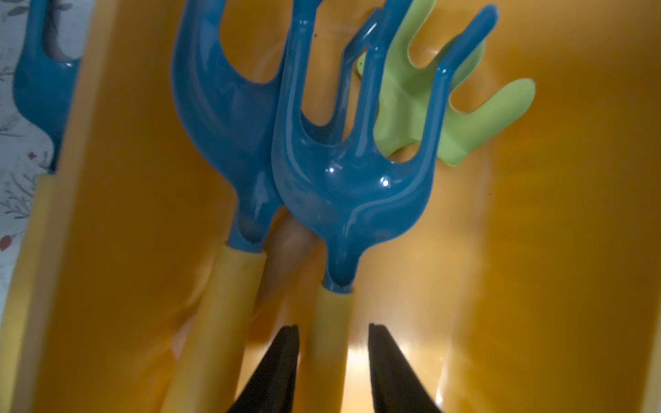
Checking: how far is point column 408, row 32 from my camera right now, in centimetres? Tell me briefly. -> Point column 408, row 32 is at a depth of 10.6 cm.
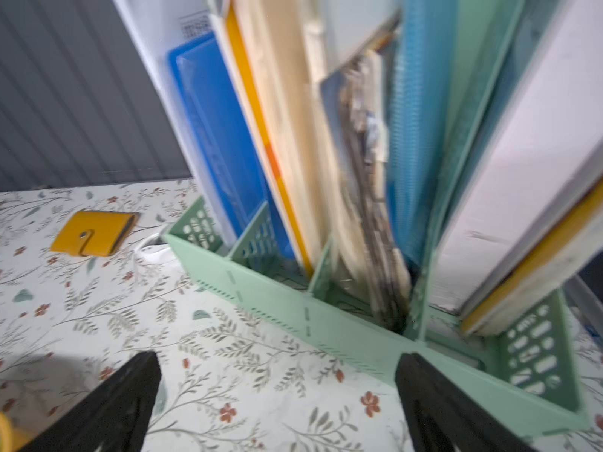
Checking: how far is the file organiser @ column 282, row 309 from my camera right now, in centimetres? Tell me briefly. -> The file organiser @ column 282, row 309 is at a depth of 24.0 cm.
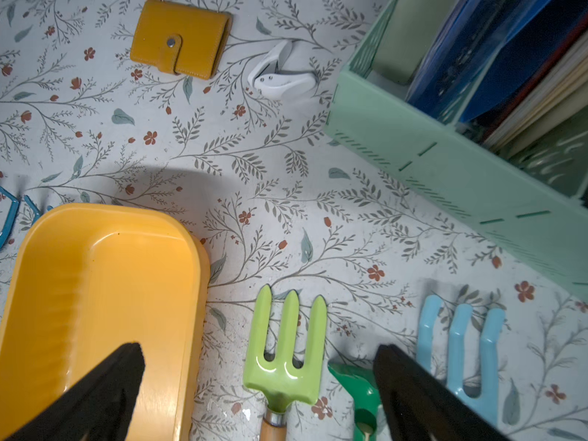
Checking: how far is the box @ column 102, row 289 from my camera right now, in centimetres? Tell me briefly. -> The box @ column 102, row 289 is at a depth of 24.2 cm.
